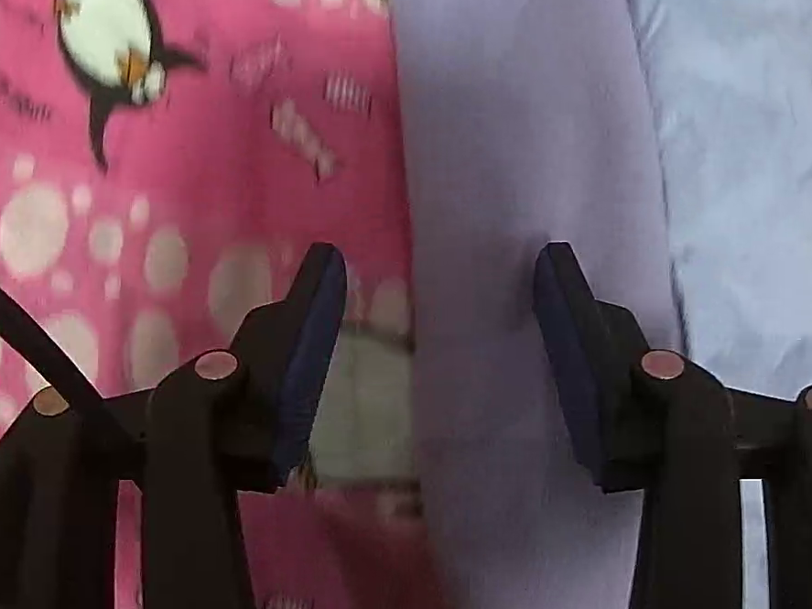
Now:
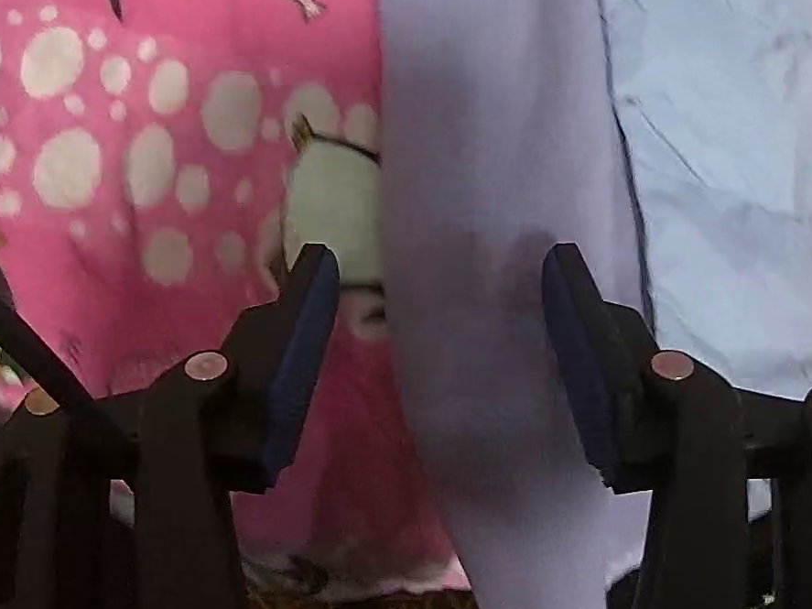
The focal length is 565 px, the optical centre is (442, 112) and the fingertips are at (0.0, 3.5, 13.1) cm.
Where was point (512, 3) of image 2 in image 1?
[558, 143]
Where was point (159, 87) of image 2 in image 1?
[155, 260]
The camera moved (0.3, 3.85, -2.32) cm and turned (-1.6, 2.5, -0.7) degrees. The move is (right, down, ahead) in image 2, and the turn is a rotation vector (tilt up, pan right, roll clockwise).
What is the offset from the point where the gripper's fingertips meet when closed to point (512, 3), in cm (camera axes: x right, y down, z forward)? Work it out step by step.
Match in image 1: (558, 143)
Lens distortion: small
Corrected for the turn = (558, 143) rotated by (1.6, -2.5, 0.7) degrees = (532, 128)
Disparity in y = 128 - 3 = 125 px
Pixels from centre = 128 - 112 = 16 px
Depth = (focal length × move down - pixels from centre × move ahead) / disparity = (565 × 3.85 - 16 × (-2.32)) / 125 = (2175.25 - (-37.12)) / 125 = 2212.37 / 125 = 17.7 cm
Right of the camera = (x - centre x) × depth / focal length = (512 - 442) × 17.7 / 565 = 2.2 cm
Down from the camera = (y - centre y) × depth / focal length = (3 - 112) × 17.7 / 565 = -3.4 cm
Offset = (right, down, depth) - fingertips = (2.2, -3.4, 17.7) - (0.0, 3.5, 13.1) = (2.2, -6.9, 4.6) cm
If I closed now, would that point be between the fingertips? no
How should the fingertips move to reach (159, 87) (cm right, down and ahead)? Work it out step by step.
Match in image 1: (155, 260)
Lens distortion: too large to triangulate
Estimated depth ≈ 14.0 cm
Right of the camera ≈ -7.7 cm
Down from the camera ≈ -0.7 cm
Offset = (right, down, depth) - fingertips = (-7.7, -0.7, 14.0) - (0.0, 3.5, 13.1) = (-7.7, -4.2, 0.9) cm
If I closed now, would that point be between the fingertips? no
